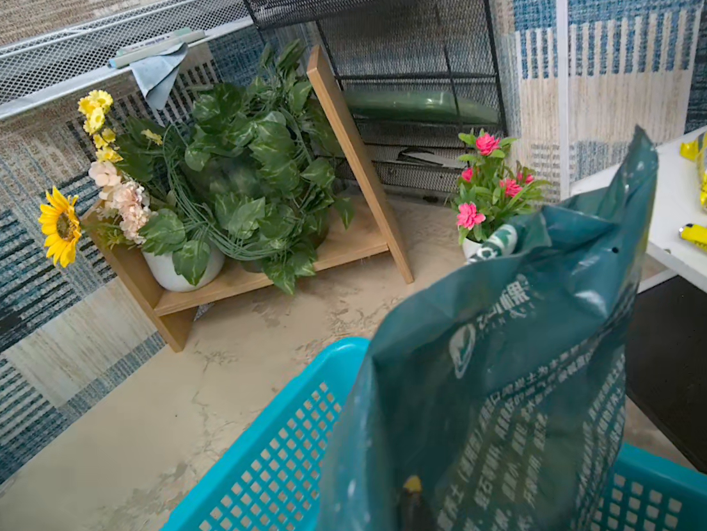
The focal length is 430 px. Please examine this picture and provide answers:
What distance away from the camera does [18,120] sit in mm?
600

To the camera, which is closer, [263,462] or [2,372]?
[263,462]

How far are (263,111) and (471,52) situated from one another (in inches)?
12.56

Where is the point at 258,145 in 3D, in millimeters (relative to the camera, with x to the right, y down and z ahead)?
(-110, -132, 530)

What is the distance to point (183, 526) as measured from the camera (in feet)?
1.118

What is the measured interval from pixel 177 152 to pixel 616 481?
0.563 m

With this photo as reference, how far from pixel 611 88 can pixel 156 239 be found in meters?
0.610

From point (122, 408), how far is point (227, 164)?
1.160 ft

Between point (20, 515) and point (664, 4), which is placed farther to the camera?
point (20, 515)

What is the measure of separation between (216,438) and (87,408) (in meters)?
0.313

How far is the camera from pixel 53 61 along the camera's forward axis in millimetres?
581

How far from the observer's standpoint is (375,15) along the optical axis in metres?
0.699

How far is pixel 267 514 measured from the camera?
38.4 cm

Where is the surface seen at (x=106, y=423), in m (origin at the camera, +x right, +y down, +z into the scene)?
(-0.330, 0.200, 0.619)

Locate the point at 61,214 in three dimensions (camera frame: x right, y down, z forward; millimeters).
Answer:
(-314, -50, 507)

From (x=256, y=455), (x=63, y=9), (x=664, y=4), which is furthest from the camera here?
(x=63, y=9)

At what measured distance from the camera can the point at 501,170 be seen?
498mm

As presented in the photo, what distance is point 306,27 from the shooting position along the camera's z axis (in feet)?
2.578

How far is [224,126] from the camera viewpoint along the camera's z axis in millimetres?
527

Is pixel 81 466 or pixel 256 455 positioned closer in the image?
pixel 256 455

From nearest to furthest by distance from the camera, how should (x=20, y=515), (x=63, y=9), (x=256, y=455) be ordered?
(x=256, y=455), (x=20, y=515), (x=63, y=9)

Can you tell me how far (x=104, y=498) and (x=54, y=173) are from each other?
1.317 ft

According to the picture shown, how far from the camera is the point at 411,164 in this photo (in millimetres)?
720
